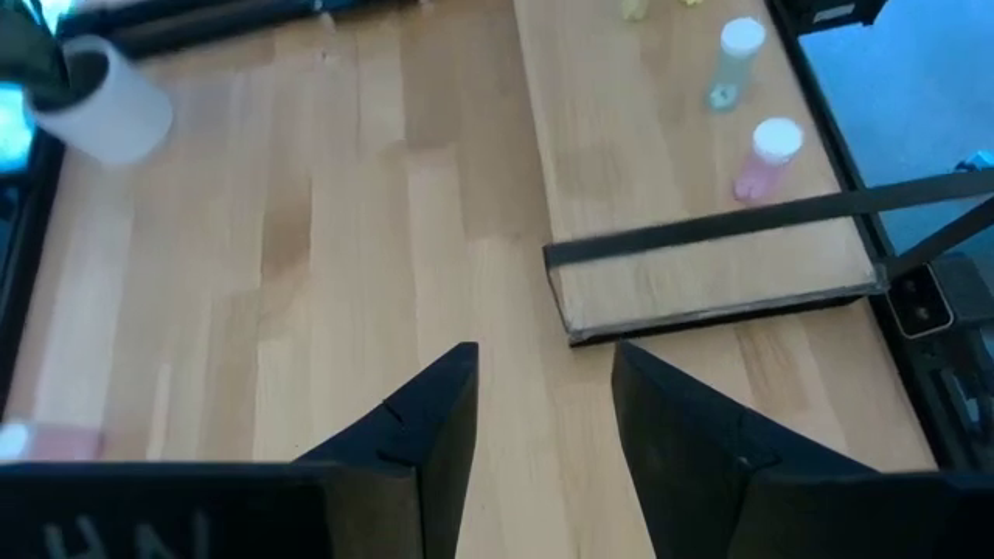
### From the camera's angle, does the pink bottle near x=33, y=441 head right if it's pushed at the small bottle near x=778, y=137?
yes

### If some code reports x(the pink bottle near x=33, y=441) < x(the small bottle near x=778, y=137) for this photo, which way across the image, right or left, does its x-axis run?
right

